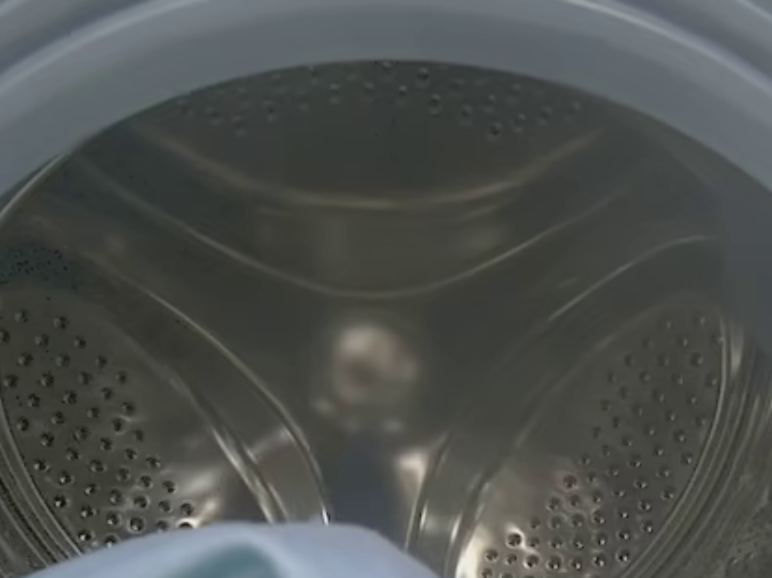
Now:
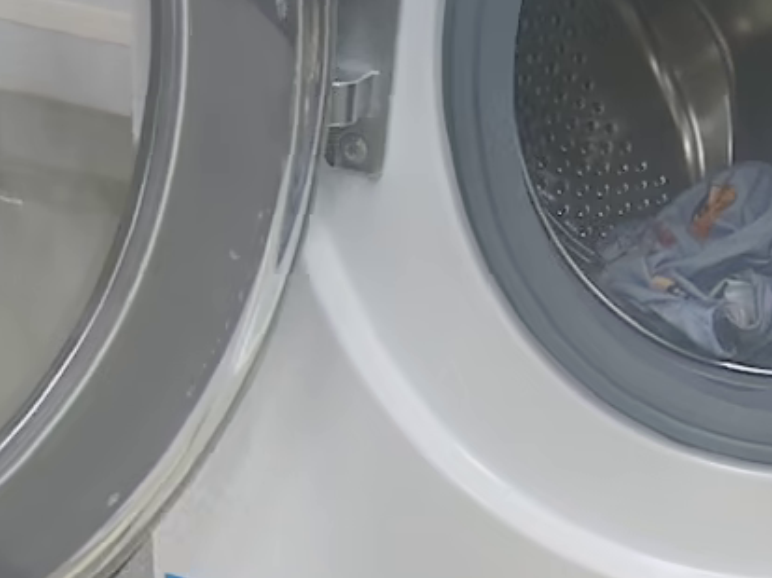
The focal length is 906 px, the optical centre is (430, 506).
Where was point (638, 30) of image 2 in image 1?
[199, 409]
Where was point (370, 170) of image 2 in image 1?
out of view
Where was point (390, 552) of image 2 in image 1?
out of view
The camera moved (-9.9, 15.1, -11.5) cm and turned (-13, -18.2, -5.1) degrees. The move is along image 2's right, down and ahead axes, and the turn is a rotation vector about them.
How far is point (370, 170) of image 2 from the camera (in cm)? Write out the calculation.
Match in image 1: out of view, so can't triangulate
Depth by eye ≈ 38.3 cm
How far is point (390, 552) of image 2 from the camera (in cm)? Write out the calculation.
Match in image 1: out of view, so can't triangulate
Depth by eye ≈ 48.3 cm
